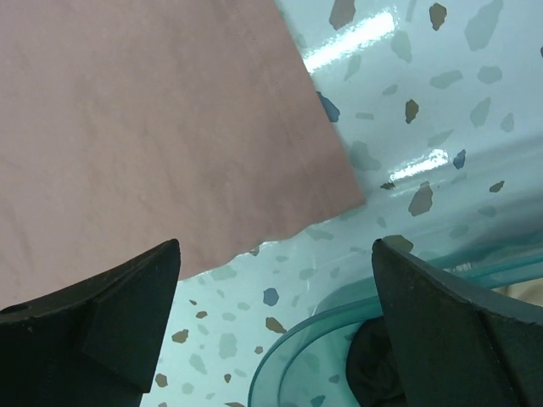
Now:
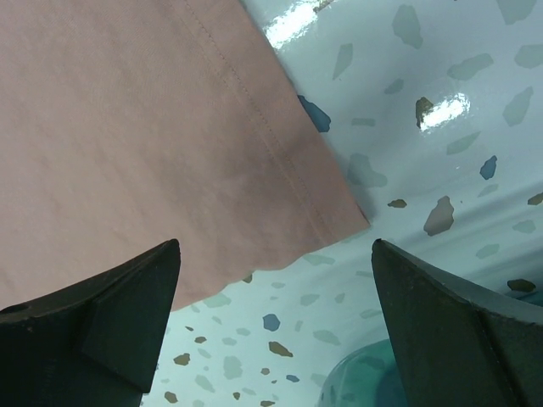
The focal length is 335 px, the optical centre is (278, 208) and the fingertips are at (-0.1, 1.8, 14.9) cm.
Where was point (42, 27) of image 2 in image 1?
[119, 21]
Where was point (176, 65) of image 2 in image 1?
[223, 59]
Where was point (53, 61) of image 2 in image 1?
[121, 48]
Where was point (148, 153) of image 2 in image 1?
[185, 130]
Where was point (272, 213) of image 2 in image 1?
[285, 187]
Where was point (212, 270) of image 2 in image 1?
[225, 239]
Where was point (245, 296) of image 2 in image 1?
[250, 269]
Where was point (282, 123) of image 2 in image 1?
[301, 111]
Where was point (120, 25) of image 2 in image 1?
[183, 25]
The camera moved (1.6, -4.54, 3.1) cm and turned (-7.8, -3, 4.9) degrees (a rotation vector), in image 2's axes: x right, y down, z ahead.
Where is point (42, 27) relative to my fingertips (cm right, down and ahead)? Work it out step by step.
In image 1: (119, 21)
Lens distortion: small
Corrected for the turn = (119, 21) rotated by (7.8, 3, -4.9) degrees = (109, -23)
Disparity in x = 109 - 42 = 67 px
Pixels from centre = 109 - 278 = -169 px
Depth = (focal length * move right - pixels from centre * move ahead) / disparity = (335 * 1.6 - (-169) * 3.1) / 67 = (536 - (-523.9)) / 67 = 1059.9 / 67 = 15.8 cm
Right of the camera ≈ -11.3 cm
Down from the camera ≈ -8.7 cm
From the fingertips = (right, down, depth) - fingertips = (-11.3, -8.7, 15.8) - (-0.1, 1.8, 14.9) = (-11.2, -10.5, 0.9) cm
Is that point where the fingertips would close? no
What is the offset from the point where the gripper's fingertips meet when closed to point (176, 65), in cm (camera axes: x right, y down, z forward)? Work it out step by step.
In image 1: (223, 59)
Lens distortion: small
Corrected for the turn = (223, 59) rotated by (7.8, 3, -4.9) degrees = (222, 7)
Disparity in y = 7 - 65 = -58 px
Pixels from centre = 7 - 208 = -201 px
Depth = (focal length * move down - pixels from centre * move ahead) / disparity = (335 * (-4.54) - (-201) * 3.1) / (-58) = (-1520.9 - (-623.1)) / (-58) = -897.8 / (-58) = 15.5 cm
Right of the camera = (x - centre x) * depth / focal length = (176 - 278) * 15.5 / 335 = -4.7 cm
Down from the camera = (y - centre y) * depth / focal length = (65 - 208) * 15.5 / 335 = -6.6 cm
From the fingertips = (right, down, depth) - fingertips = (-4.7, -6.6, 15.5) - (-0.1, 1.8, 14.9) = (-4.6, -8.4, 0.6) cm
Is that point where the fingertips would close? no
